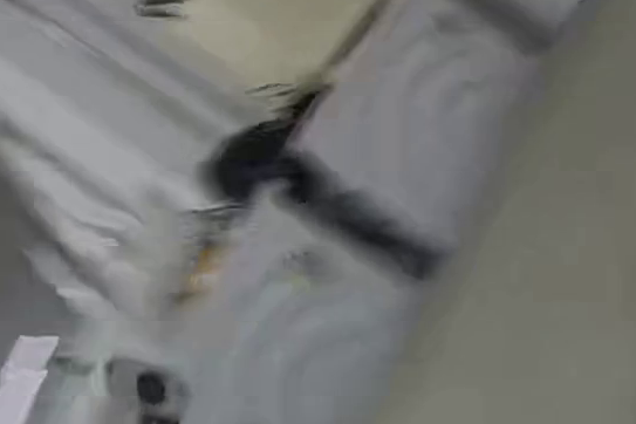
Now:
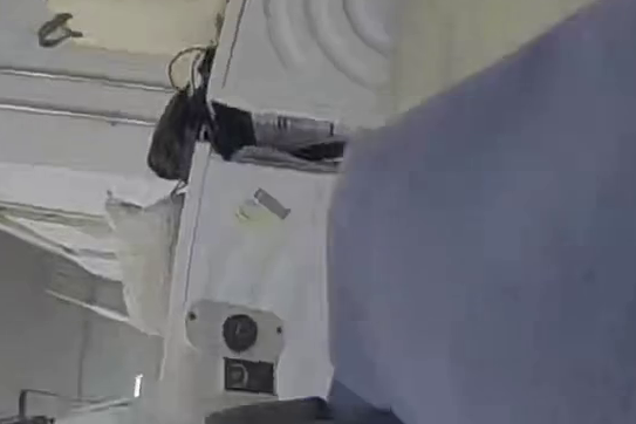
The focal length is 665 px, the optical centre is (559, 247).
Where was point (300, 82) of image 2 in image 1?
[375, 168]
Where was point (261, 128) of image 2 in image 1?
[325, 192]
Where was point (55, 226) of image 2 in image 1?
[56, 176]
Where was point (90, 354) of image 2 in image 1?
[0, 297]
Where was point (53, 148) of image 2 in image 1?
[94, 106]
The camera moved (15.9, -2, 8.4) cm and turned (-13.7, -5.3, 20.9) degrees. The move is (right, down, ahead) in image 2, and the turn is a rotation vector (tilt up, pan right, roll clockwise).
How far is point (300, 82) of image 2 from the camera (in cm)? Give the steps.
Same point in image 1: (375, 168)
Lens distortion: too large to triangulate
Depth by eye ≈ 116.3 cm
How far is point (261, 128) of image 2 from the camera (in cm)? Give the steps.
Same point in image 1: (325, 192)
Lens distortion: too large to triangulate
Depth by eye ≈ 117.8 cm
